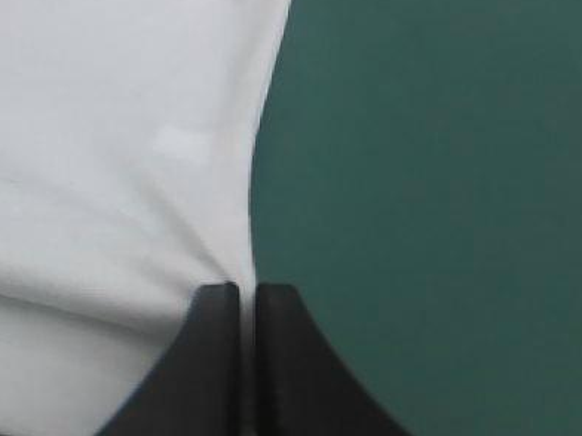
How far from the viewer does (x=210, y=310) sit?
0.356 ft

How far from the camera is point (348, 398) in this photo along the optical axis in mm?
88

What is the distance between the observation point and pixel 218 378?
91 millimetres

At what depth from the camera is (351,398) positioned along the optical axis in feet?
0.290

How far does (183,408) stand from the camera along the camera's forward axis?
0.083m

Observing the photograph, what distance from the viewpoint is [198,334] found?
0.101 meters
